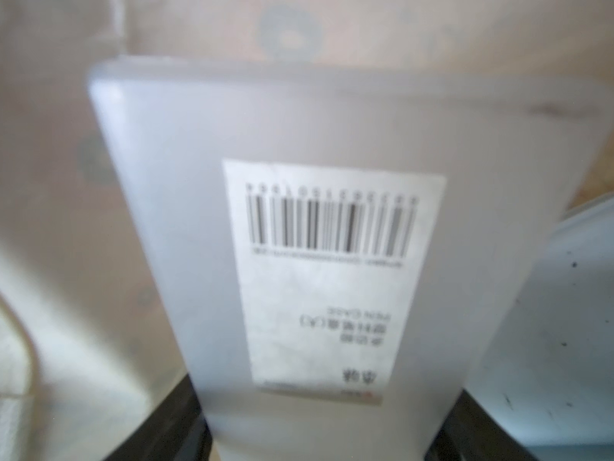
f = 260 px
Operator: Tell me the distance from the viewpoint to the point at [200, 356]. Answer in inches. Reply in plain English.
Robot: The depth of the point at [200, 356] is 2.6 inches.
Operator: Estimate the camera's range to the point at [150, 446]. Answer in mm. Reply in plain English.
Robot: From where the picture was taken, the point at [150, 446] is about 65 millimetres away.
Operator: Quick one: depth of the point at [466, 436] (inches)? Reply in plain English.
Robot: The point at [466, 436] is at a depth of 2.7 inches.
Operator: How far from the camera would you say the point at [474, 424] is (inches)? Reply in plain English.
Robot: The depth of the point at [474, 424] is 2.6 inches.
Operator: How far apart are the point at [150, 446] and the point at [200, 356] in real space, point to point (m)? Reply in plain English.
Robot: The actual distance between the point at [150, 446] and the point at [200, 356] is close to 0.023 metres.
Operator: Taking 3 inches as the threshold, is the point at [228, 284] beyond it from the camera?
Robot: no
